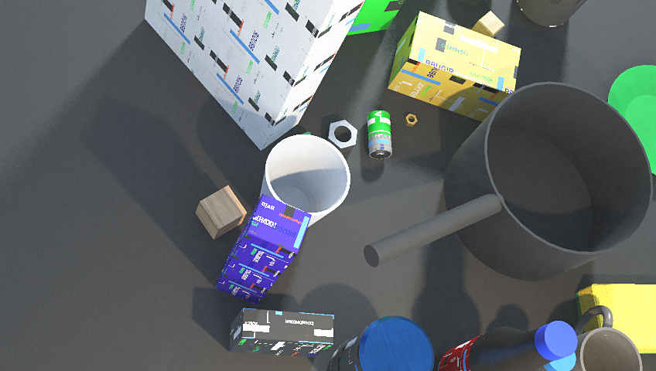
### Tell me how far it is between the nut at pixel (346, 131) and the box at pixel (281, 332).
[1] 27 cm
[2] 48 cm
1

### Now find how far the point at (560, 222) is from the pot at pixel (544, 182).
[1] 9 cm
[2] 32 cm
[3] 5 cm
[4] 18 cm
3

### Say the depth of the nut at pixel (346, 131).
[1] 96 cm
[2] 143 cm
1

